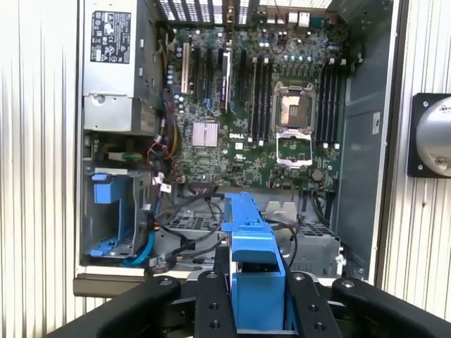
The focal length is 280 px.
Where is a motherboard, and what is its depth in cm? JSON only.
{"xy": [258, 98], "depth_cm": 49.4}
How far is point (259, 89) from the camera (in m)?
0.492
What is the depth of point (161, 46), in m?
0.446
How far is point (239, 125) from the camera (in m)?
0.499
